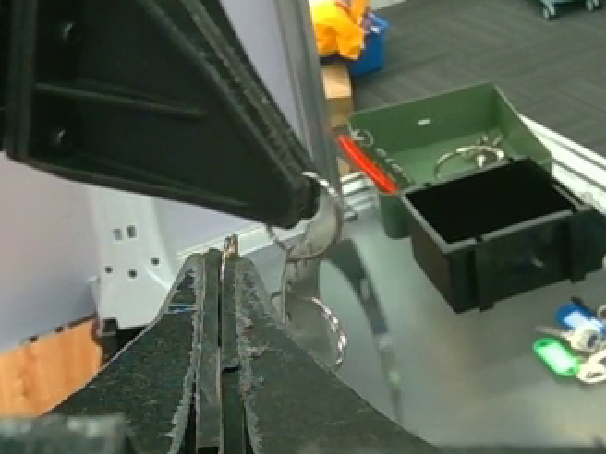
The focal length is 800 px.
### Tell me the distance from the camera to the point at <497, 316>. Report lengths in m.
about 0.75 metres

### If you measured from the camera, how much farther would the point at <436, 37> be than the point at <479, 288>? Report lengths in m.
about 2.98 metres

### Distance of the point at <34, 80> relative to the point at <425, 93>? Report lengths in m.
about 3.10 metres

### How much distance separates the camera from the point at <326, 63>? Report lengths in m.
about 3.34 metres

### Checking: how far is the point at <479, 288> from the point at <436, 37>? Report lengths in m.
about 3.15 metres

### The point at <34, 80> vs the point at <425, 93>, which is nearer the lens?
the point at <34, 80>

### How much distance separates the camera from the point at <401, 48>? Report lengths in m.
about 3.67 metres

